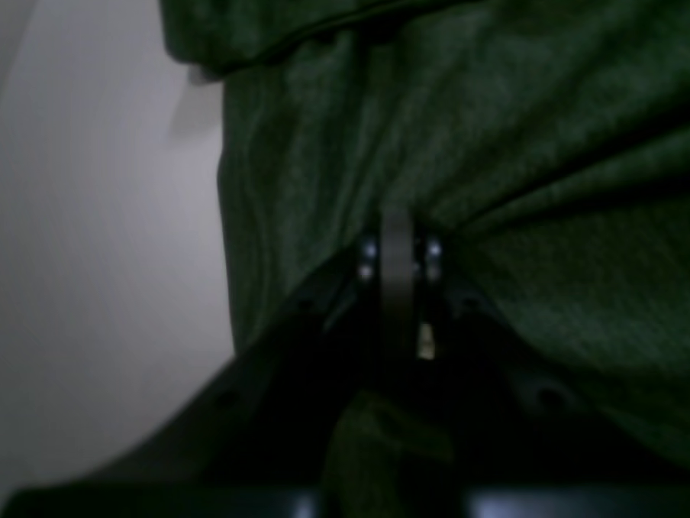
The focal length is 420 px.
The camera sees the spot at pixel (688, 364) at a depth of 0.089 m.
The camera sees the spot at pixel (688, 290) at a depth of 0.095 m.
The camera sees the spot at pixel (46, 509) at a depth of 0.042 m.
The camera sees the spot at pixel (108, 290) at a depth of 0.187 m.
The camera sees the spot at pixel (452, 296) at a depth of 0.088 m.
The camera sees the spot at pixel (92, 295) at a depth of 0.193 m.
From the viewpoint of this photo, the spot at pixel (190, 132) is 0.169 m away.
